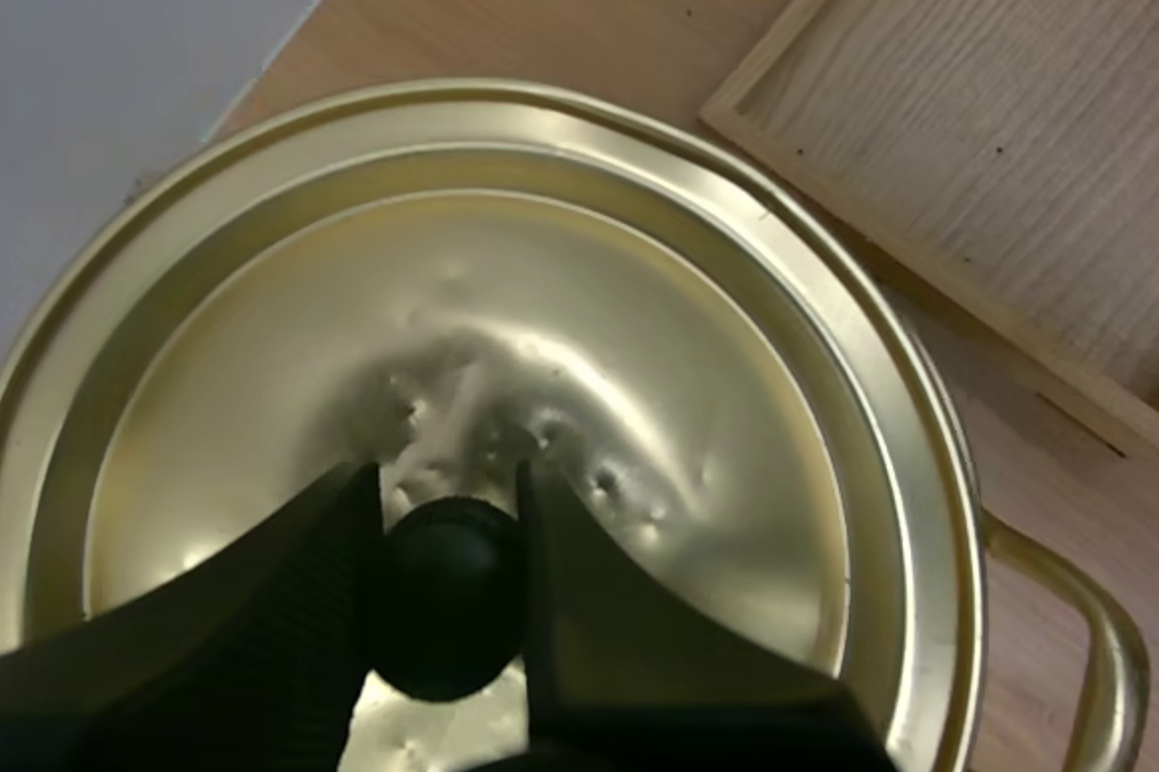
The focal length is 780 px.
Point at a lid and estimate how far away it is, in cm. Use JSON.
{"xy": [449, 283], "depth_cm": 14.3}
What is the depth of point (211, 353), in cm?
14.5
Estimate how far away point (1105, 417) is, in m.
0.211
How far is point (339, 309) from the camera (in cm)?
14.4
